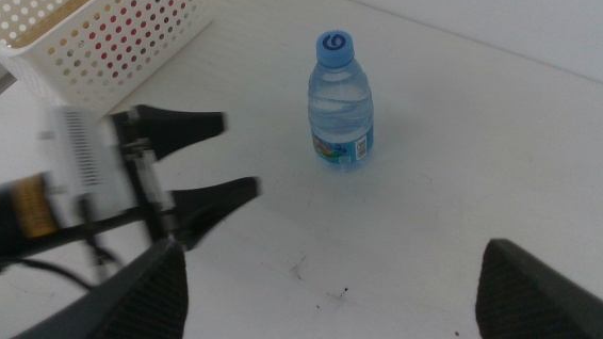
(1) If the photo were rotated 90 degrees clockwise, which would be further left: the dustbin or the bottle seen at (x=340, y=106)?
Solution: the bottle
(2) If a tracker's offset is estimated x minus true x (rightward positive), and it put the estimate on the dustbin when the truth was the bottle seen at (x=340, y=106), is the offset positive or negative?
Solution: negative
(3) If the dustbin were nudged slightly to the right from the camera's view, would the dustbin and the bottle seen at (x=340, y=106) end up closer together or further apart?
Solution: closer together
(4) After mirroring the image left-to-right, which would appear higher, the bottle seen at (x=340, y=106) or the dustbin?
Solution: the dustbin
